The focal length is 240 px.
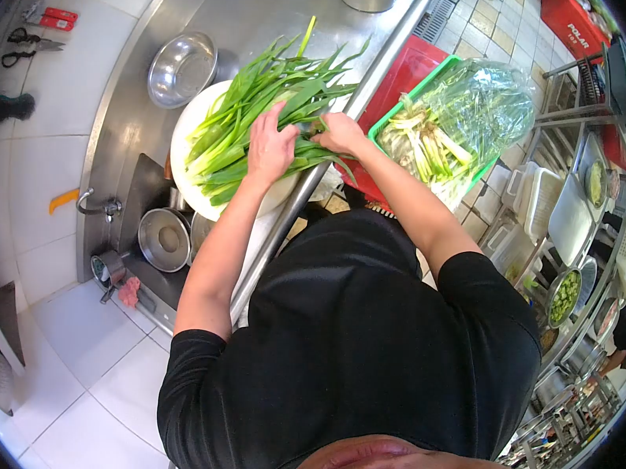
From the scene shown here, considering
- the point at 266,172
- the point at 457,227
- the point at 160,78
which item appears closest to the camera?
the point at 457,227

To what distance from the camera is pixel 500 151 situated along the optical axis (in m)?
0.573

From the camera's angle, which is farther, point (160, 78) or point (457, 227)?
point (160, 78)

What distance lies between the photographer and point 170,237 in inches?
37.59

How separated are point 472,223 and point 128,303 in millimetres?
1916

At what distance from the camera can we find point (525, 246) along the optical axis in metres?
0.979

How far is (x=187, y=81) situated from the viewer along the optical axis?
0.564 meters

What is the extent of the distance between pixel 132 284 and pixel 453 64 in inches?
59.42

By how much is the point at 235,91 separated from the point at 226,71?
235 millimetres

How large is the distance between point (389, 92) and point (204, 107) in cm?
62.2

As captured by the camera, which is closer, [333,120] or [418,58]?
[333,120]

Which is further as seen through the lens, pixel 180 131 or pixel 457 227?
pixel 180 131

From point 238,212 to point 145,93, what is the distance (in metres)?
0.626

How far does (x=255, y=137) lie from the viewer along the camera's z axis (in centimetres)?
42.7

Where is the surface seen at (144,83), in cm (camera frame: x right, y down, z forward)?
(-55.0, -48.7, 53.6)

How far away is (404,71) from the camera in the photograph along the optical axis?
68.1cm

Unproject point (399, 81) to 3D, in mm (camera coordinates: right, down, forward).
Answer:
(318, -542, 703)

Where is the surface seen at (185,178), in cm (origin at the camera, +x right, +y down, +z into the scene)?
(-32.8, -14.3, 55.6)

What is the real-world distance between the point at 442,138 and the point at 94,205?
47.58 inches

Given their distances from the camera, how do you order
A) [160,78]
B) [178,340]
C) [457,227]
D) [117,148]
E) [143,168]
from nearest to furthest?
1. [178,340]
2. [457,227]
3. [160,78]
4. [117,148]
5. [143,168]

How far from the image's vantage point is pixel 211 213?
584 mm

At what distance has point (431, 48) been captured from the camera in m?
0.664

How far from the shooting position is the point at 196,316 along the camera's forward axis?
1.024ft
